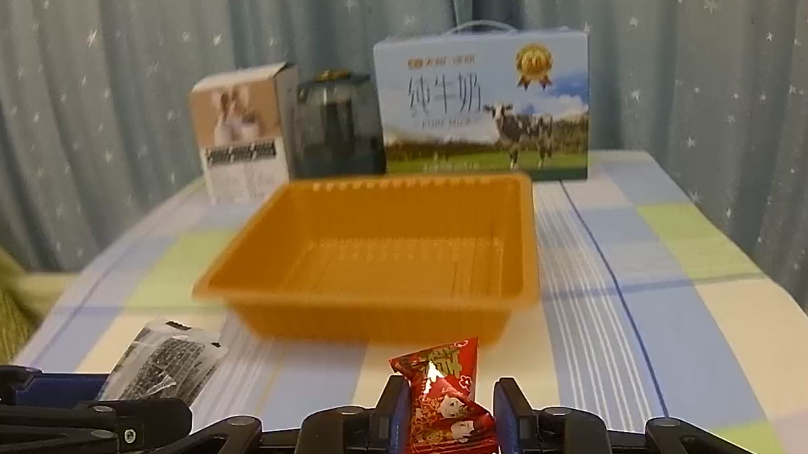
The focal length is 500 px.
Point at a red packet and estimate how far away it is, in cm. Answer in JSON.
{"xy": [451, 427], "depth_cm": 13.3}
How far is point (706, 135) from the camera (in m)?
0.812
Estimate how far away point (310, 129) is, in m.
0.633
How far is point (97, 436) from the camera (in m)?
0.101
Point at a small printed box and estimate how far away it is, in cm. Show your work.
Position in the image: (461, 100)
Opposite edges: (380, 110), (588, 103)
Apparent size = sqrt((588 - 380)^2 + (110 - 103)^2) = 208 px
Actual size ≈ 27.3 cm
Distance = focal length * actual size / apparent size = 500 * 27.3 / 208 = 65.6 cm
